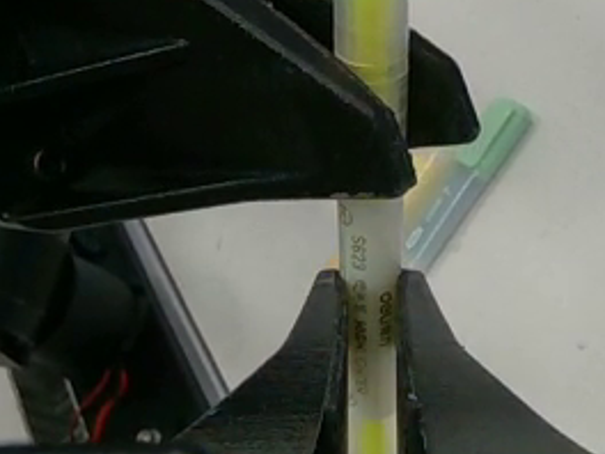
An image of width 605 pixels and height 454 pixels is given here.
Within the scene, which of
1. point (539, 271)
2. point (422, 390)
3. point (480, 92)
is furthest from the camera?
point (480, 92)

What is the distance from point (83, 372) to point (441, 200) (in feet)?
0.748

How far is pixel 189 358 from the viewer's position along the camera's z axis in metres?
0.525

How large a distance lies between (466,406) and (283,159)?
0.169 ft

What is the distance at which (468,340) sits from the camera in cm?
44.2

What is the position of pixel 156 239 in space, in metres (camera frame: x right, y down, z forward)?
(-0.091, 0.007, 0.586)

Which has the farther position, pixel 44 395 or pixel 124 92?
pixel 44 395

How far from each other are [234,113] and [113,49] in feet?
0.078

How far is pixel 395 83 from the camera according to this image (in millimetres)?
120

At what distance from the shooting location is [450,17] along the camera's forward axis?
1.737 ft

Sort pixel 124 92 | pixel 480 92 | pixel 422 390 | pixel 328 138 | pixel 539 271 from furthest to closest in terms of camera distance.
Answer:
1. pixel 480 92
2. pixel 539 271
3. pixel 124 92
4. pixel 328 138
5. pixel 422 390

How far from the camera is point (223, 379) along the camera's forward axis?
0.516 m

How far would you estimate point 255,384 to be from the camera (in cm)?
9.7

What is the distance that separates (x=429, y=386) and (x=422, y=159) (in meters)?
0.400

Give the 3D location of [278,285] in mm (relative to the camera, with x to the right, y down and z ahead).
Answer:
(-13, 33, 520)

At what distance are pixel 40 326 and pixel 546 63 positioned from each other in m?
0.302

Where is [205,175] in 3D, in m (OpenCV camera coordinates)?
(-0.015, -0.008, 0.140)

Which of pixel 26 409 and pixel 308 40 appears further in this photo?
pixel 26 409

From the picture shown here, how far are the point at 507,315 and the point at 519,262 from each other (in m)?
0.027

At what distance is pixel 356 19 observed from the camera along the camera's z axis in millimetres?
115

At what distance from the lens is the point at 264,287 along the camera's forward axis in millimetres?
525

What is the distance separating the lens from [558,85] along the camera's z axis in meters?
0.470

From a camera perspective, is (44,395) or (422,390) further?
(44,395)
